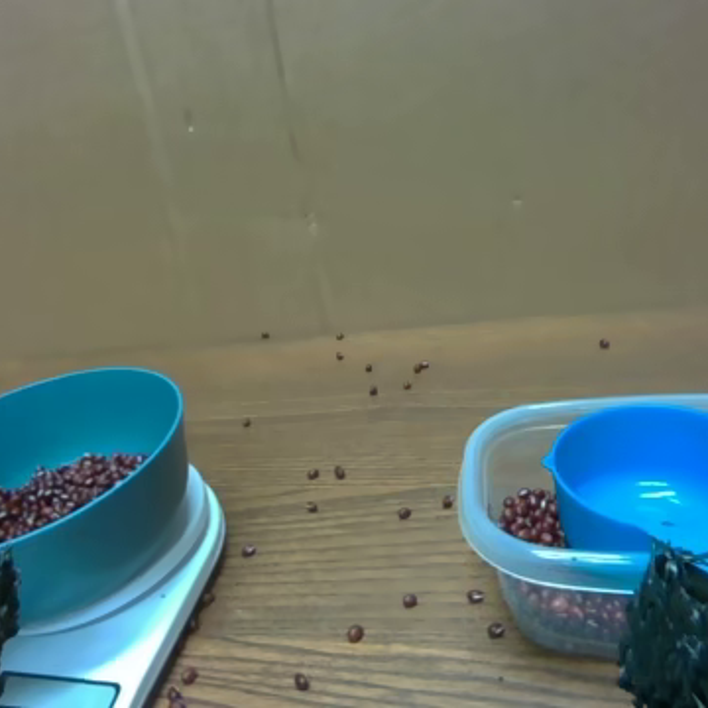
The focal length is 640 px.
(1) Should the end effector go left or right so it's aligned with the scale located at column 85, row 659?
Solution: Compared with the jaws, the scale located at column 85, row 659 is off to the left.
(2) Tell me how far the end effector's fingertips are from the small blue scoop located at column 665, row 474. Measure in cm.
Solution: The distance from the fingertips to the small blue scoop located at column 665, row 474 is 27.1 cm.
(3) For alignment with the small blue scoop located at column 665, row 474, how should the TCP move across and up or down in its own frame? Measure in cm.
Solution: In the gripper's own frame, pointing the fingers straight at the small blue scoop located at column 665, row 474 calls for a shift of 16.2 cm to the right and 11.2 cm down.
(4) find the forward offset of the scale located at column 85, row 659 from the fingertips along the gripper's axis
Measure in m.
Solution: The forward offset of the scale located at column 85, row 659 from the gripper's fingertips along the gripper's axis is 0.141 m.
